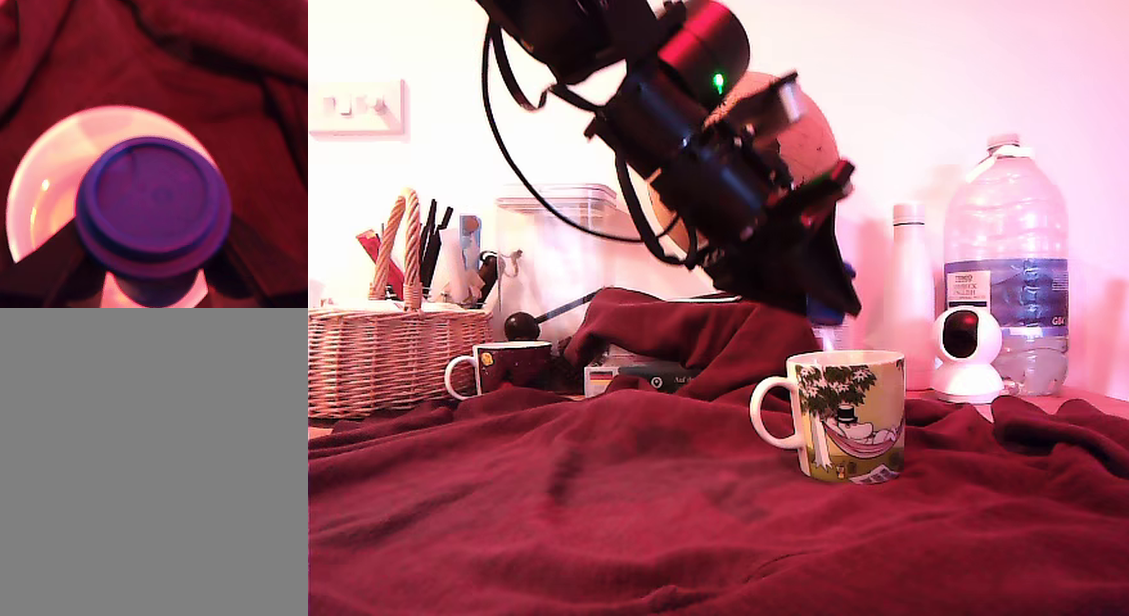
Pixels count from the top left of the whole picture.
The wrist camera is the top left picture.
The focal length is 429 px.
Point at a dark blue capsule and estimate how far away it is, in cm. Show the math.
Location: (153, 204)
Edges: (91, 167), (207, 260)
Span in the image = √((207 − 91)² + (260 − 167)²) = 149 px
True span ≈ 3.1 cm
Distance from the camera = focal length × true span / span in the image = 429 × 3.1 / 149 = 8.9 cm
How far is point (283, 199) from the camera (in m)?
0.247
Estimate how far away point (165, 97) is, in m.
0.266
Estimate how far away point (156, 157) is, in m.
0.097
